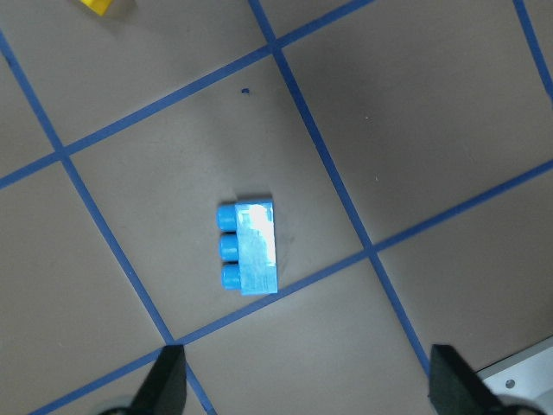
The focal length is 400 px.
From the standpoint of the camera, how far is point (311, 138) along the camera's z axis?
1.301 feet

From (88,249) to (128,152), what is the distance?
10.6cm

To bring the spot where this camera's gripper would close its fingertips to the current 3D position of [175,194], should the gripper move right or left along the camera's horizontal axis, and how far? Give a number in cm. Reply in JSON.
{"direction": "left", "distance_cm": 11.5}

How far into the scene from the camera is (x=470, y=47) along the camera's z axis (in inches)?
15.40

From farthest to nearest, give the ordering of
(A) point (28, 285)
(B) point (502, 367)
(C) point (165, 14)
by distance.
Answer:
(B) point (502, 367) > (A) point (28, 285) > (C) point (165, 14)

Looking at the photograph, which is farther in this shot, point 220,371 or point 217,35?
point 220,371

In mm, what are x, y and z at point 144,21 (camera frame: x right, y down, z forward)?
(-125, -176, 374)

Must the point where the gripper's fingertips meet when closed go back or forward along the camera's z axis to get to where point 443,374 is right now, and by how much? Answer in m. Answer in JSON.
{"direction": "back", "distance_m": 0.027}

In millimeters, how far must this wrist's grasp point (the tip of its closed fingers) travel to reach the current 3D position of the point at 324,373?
300

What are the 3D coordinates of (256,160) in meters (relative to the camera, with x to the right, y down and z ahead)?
(-0.022, -0.048, 0.397)

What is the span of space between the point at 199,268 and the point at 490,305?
1.026 ft

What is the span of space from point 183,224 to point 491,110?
0.329m

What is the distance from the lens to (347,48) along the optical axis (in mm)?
386

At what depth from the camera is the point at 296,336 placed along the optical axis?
0.425 m

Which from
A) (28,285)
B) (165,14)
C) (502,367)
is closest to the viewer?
(165,14)

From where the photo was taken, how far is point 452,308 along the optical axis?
429 mm

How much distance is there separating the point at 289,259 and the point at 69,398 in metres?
0.277

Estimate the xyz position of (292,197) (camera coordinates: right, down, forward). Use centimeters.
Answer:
(1.4, -1.2, 40.3)

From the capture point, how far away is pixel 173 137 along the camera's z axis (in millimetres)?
390

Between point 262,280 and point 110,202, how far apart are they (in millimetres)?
169

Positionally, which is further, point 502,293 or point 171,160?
point 502,293

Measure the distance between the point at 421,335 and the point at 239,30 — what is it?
1.191 ft

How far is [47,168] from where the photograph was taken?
0.388m

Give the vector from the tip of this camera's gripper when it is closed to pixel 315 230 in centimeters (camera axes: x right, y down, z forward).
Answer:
(2.5, -3.6, 24.9)

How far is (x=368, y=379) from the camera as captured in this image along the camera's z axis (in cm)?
43.6

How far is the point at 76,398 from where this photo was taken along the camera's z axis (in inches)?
16.68
